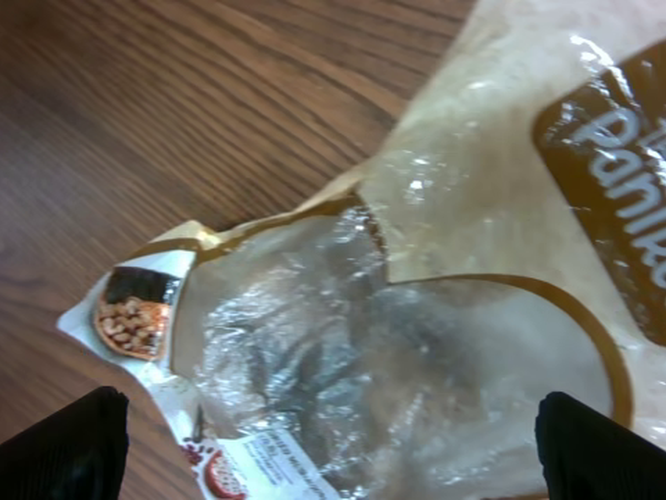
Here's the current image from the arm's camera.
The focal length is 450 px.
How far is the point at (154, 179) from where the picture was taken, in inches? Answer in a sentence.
The z-distance from the camera to the point at (154, 179) is 8 inches.

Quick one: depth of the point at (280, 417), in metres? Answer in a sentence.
The camera is separated from the point at (280, 417) by 0.14 metres.

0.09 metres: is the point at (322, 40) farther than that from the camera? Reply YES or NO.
YES

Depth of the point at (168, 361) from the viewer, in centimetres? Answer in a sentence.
From the lens, the point at (168, 361) is about 17 centimetres away.

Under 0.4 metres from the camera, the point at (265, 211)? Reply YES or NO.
YES

